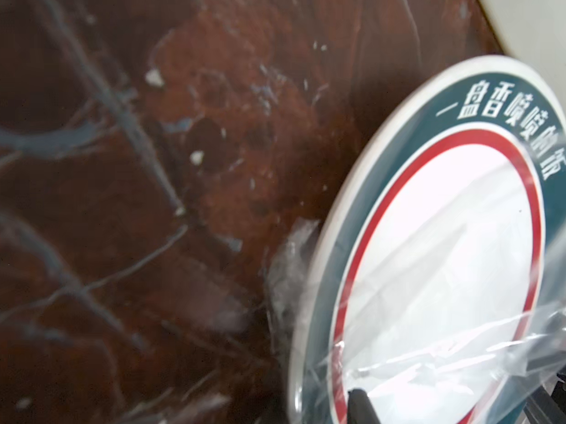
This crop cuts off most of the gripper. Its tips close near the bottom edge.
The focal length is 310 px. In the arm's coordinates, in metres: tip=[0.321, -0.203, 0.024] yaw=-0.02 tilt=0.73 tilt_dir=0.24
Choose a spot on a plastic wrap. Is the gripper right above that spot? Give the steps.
Plastic wrap: pixel (429, 295)
Spot straight below the gripper: (319, 405)
Offset right in the image ≈ 0.060 m
Offset up in the image ≈ 0.015 m
Image right, in the arm's axes = (cos(yaw), sin(yaw)) = (cos(-0.02), sin(-0.02)) = (1.000, -0.020)
Image up, in the arm's axes = (-sin(yaw), cos(yaw)) = (0.020, 1.000)
Move = offset right × image right + offset up × image up = 0.060 × (1.000, -0.020) + 0.015 × (0.020, 1.000) = (0.060, 0.014) m
New position = tip + move = (0.321, -0.203) + (0.060, 0.014) = (0.381, -0.189) m
Length of the move = √(0.060² + 0.014²) = 0.062 m
Lined up (within 0.02 m)? 0.062 ≥ 0.02, so no
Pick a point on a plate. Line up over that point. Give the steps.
Plate: pixel (456, 201)
Spot straight below the gripper: (319, 405)
Offset right in the image ≈ 0.071 m
Offset up in the image ≈ 0.050 m
Image right, in the arm's axes = (cos(yaw), sin(yaw)) = (cos(-0.02), sin(-0.02)) = (1.000, -0.020)
Image up, in the arm's axes = (-sin(yaw), cos(yaw)) = (0.020, 1.000)
Move = offset right × image right + offset up × image up = 0.071 × (1.000, -0.020) + 0.050 × (0.020, 1.000) = (0.072, 0.049) m
New position = tip + move = (0.321, -0.203) + (0.072, 0.049) = (0.393, -0.154) m
Length of the move = √(0.072² + 0.049²) = 0.087 m
Already lined up (within 0.02 m)? 0.087 ≥ 0.02, so no
